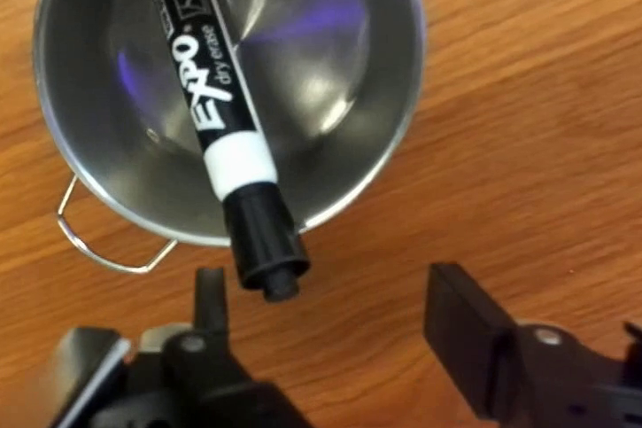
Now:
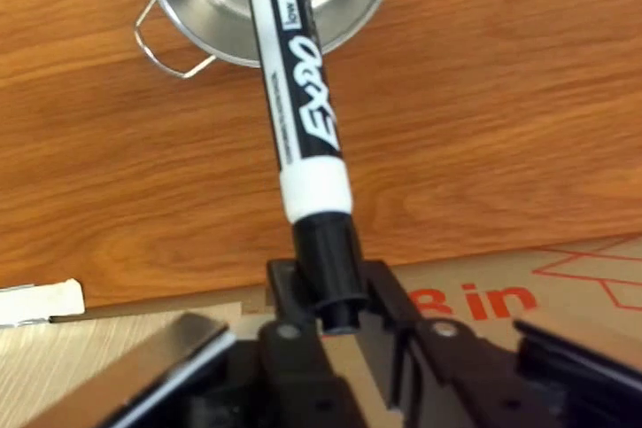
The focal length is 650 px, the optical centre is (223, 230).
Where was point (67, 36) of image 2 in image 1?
[0, 227]
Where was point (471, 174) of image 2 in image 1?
[583, 324]
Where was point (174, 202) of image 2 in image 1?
hidden
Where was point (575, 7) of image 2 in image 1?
out of view
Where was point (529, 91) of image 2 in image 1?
out of view
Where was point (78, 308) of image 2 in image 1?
out of view
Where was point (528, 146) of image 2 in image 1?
out of view
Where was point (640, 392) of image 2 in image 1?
on the gripper
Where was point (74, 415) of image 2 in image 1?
on the gripper
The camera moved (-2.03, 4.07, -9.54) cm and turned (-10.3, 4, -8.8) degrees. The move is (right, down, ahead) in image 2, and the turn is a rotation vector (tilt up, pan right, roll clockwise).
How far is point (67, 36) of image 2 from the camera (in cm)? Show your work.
Match in image 1: (0, 227)
Lens distortion: small
With the camera's turn undone = (0, 227) rotated by (10.3, -4, 8.8) degrees = (-45, 68)
Shift in x = -45 − 67 = -112 px
Pixels from centre = -45 − 223 = -268 px
Depth = (focal length × move right − pixels from centre × move ahead) ÷ shift = (650 × (-2.03) − (-268) × (-9.54)) ÷ (-112) = (-1319.5 − 2556.72) ÷ (-112) = -3876.22 ÷ (-112) = 34.6 cm
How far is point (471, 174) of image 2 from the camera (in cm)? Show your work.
Match in image 1: (583, 324)
Lens distortion: small
With the camera's turn undone = (583, 324) rotated by (10.3, -4, 8.8) degrees = (512, 254)
Shift in y = 254 − 174 = 80 px
Pixels from centre = 254 − 230 = 24 px
Depth = (focal length × move down − pixels from centre × move ahead) ÷ shift = (650 × 4.07 − 24 × (-9.54)) ÷ 80 = (2645.5 − (-228.96)) ÷ 80 = 2874.46 ÷ 80 = 35.9 cm
